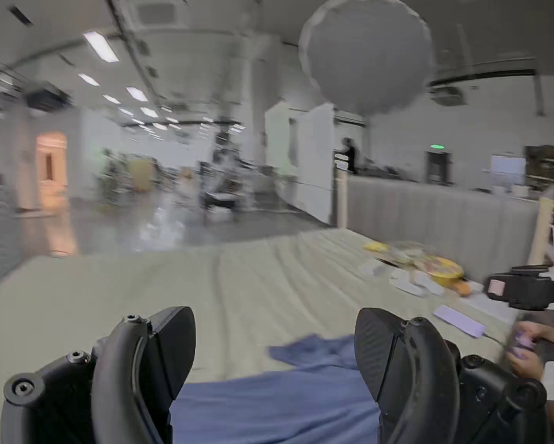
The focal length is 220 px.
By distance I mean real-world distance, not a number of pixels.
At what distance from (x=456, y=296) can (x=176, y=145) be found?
23.940ft

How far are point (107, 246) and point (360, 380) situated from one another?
313.6 cm

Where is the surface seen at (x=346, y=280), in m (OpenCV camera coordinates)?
(0.262, 0.222, 0.791)

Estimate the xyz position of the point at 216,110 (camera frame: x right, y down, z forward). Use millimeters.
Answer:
(-1990, -3651, 6510)

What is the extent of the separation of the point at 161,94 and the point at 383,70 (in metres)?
7.341

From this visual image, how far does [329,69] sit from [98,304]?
1.613 metres

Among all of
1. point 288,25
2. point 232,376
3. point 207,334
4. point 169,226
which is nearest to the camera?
point 232,376

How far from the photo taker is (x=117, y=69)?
457.8cm

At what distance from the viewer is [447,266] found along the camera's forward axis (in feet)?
2.333

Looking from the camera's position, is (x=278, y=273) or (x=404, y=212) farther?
(x=404, y=212)

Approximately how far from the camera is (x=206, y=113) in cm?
642.0

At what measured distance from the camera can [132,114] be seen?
18.061ft

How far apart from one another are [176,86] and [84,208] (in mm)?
4748

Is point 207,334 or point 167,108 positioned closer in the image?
point 207,334

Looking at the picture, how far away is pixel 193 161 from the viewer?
652.9 cm

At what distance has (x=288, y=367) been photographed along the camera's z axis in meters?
0.418

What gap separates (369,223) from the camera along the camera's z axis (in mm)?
1205

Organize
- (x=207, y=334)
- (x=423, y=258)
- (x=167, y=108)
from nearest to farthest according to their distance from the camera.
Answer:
(x=207, y=334) < (x=423, y=258) < (x=167, y=108)

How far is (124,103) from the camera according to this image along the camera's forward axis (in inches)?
207.64

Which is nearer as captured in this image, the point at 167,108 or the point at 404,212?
the point at 404,212

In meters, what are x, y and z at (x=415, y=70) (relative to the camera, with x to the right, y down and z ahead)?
(0.852, -0.909, 0.960)

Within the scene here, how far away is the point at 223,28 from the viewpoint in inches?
173.99

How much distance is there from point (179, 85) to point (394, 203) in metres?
7.592
